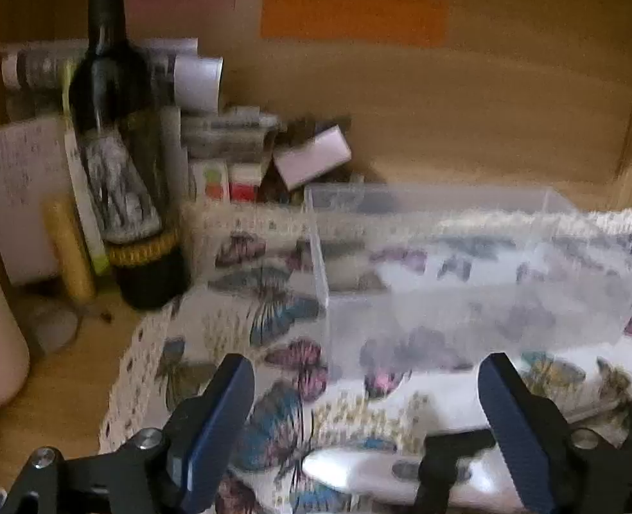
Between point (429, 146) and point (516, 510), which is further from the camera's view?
point (429, 146)

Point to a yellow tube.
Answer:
[70, 247]

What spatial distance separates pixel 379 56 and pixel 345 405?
1.178ft

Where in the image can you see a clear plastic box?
(469, 266)

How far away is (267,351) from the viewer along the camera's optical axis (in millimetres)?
273

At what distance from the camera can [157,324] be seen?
0.977ft

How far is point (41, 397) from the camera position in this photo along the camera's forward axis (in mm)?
234

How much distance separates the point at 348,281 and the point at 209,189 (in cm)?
15.1

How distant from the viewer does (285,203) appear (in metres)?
0.38

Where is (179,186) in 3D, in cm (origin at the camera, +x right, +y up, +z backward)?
(-12.2, 6.2, -33.2)

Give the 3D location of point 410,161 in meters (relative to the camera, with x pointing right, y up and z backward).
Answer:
(0.114, 0.118, -0.465)

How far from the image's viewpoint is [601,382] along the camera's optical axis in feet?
0.76

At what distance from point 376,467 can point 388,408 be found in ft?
0.18

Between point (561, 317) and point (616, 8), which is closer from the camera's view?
point (561, 317)

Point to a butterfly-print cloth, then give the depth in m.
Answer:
(264,293), 0.321 m

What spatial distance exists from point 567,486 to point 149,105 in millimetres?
304

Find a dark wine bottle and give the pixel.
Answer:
(122,144)

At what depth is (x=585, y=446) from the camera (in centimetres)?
5.9

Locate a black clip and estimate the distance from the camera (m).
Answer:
[437,486], 0.161 m

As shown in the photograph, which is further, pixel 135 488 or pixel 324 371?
pixel 324 371

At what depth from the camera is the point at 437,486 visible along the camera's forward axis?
0.16 m

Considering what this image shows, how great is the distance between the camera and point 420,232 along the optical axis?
0.41 m
